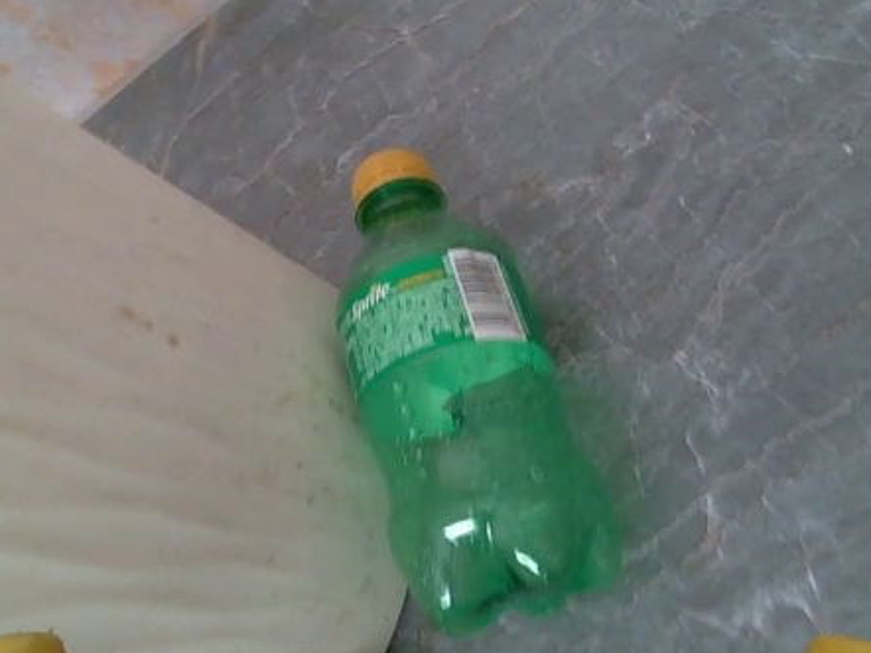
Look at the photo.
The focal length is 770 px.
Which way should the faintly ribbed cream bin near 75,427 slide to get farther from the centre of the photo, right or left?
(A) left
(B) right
(A)
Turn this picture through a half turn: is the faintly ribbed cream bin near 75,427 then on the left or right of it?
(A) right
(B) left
(A)
